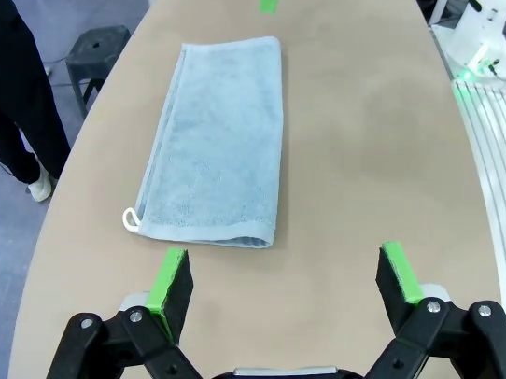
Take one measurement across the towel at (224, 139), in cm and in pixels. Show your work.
True span: about 17.3 cm
Endpoints: (157, 134), (281, 144)
Apparent span = sqrt((281 - 157)^2 + (144 - 134)^2) = 124 px
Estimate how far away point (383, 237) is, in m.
0.39
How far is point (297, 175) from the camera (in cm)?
42.9
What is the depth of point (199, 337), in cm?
31.2
